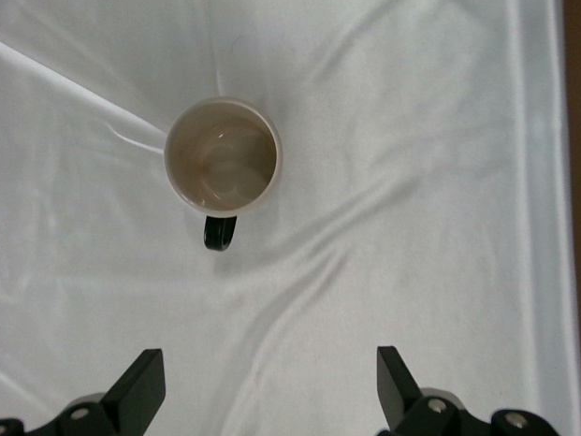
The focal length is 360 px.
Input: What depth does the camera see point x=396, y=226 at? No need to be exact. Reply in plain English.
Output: It's 37 centimeters away.
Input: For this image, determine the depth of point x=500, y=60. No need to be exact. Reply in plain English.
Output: Point x=500, y=60 sits about 36 centimeters away.
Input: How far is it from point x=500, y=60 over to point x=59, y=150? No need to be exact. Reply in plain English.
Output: Roughly 46 centimeters in a straight line.
